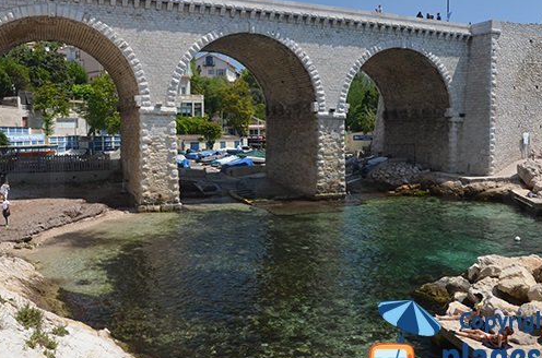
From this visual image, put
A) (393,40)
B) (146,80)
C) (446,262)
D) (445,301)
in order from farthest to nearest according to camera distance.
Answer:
(393,40), (146,80), (446,262), (445,301)

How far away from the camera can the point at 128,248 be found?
16684 millimetres

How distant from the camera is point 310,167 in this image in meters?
27.8

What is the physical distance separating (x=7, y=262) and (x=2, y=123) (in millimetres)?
43058

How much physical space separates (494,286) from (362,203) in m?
15.5

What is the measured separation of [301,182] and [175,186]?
30.3 ft

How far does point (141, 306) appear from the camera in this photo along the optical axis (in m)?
11.6

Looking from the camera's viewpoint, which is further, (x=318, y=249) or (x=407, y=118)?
(x=407, y=118)

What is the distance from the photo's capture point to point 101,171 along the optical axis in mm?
29993

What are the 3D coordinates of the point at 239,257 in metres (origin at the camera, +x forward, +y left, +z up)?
(16.13, 1.13, -2.81)

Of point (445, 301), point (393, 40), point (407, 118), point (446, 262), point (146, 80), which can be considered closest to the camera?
point (445, 301)

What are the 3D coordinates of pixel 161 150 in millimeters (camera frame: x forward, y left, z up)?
(22384, 5554, 1465)

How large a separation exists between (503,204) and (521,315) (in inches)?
792

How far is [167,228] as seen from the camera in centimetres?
1971

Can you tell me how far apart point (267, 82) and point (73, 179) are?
14.6 meters

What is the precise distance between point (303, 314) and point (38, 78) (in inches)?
2444

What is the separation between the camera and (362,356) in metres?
9.42

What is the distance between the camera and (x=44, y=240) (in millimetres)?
17221

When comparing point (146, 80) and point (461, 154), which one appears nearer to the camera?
point (146, 80)

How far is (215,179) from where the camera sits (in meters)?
35.2

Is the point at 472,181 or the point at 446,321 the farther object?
the point at 472,181

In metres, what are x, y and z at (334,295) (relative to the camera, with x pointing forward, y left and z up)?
(12.70, -1.78, -3.26)

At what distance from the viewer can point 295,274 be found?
14.4m
